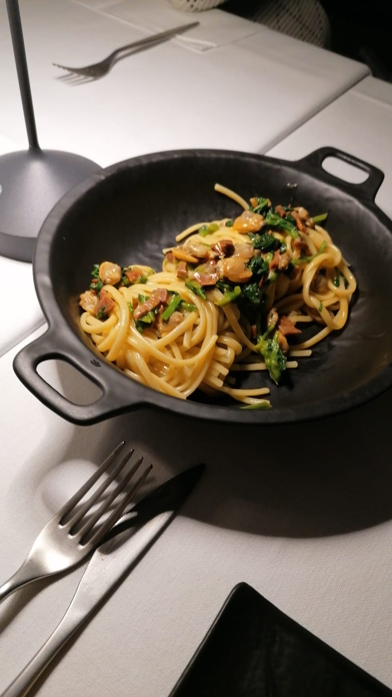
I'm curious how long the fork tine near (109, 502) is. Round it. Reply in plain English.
2 inches.
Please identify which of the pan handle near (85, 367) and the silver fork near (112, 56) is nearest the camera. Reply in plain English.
The pan handle, it seems.
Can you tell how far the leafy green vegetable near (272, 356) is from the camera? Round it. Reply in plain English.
The leafy green vegetable near (272, 356) sits about 19 inches away.
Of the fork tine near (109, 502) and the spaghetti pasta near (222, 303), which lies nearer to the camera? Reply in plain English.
The fork tine, by the look of it.
